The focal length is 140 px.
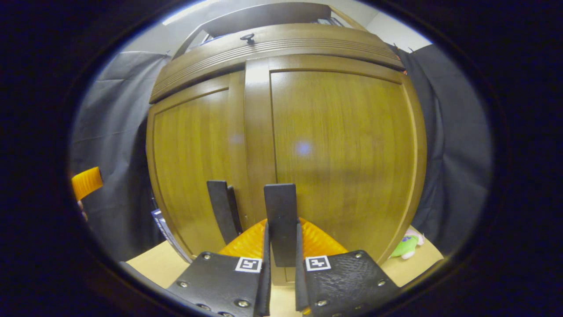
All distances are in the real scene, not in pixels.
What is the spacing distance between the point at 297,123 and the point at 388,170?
13.7 centimetres

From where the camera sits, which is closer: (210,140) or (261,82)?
(261,82)

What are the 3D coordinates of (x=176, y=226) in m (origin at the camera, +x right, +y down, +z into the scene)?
(-0.264, 0.182, 0.246)

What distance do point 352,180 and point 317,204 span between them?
0.054 meters

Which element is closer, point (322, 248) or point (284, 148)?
point (322, 248)

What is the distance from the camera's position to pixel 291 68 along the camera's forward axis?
0.453 ft

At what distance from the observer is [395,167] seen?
146 mm

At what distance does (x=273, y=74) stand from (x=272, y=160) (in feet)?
0.395

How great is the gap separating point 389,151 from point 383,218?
0.115m

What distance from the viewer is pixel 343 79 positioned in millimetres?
136

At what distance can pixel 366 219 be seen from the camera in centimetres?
16.0

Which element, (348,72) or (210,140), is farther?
(210,140)

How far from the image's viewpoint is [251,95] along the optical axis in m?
0.148

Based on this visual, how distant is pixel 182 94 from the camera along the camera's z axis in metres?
0.186

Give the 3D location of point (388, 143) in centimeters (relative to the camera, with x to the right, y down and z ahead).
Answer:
(13.5, -2.7, 14.3)

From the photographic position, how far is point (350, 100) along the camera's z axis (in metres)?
0.140

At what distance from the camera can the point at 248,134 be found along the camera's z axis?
0.515 feet
